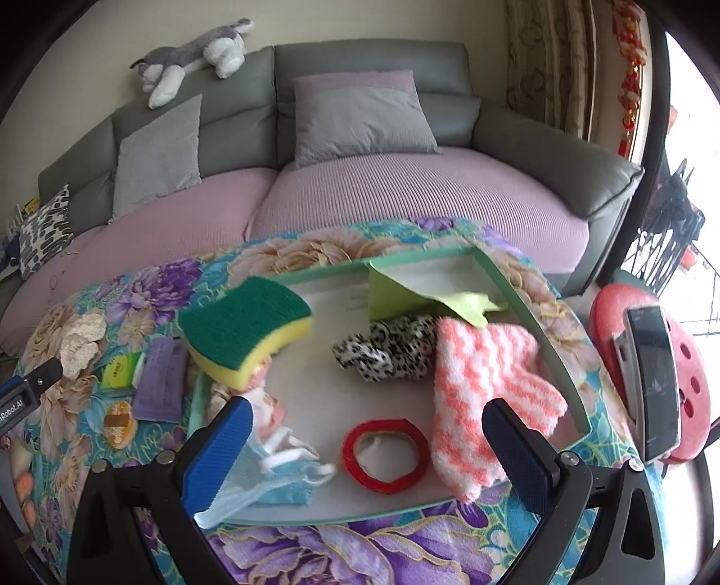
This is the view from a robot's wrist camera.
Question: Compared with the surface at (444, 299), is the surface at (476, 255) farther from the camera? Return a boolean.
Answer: true

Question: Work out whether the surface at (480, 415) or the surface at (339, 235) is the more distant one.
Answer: the surface at (339, 235)

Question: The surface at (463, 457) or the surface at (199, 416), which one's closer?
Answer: the surface at (463, 457)

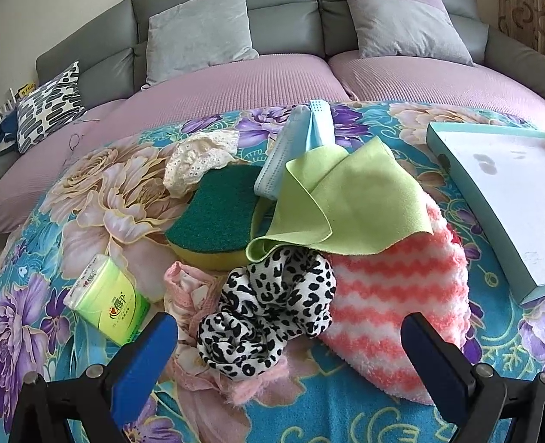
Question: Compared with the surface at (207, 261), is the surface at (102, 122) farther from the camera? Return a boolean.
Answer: true

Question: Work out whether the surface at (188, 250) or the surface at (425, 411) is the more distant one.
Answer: the surface at (188, 250)

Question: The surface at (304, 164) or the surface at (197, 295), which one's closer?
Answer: the surface at (197, 295)

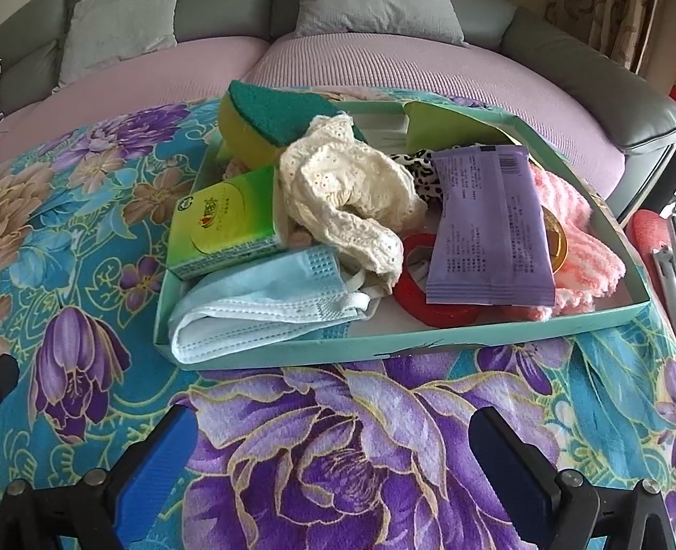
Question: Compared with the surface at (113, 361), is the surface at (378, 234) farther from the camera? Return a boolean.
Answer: false

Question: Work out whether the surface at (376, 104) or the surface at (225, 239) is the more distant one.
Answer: the surface at (376, 104)

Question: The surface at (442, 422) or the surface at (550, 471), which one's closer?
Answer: the surface at (550, 471)

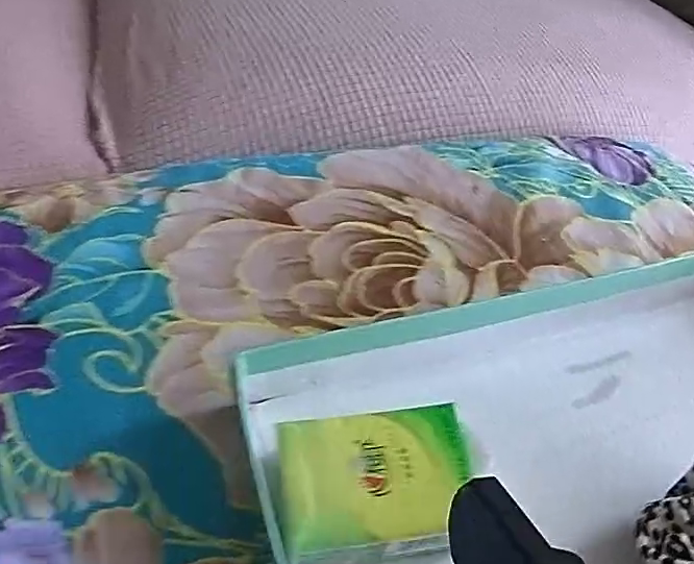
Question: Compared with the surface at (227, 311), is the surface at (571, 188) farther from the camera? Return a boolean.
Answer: true

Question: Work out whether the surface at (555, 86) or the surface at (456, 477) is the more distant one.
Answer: the surface at (555, 86)

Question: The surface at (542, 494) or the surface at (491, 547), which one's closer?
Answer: the surface at (491, 547)

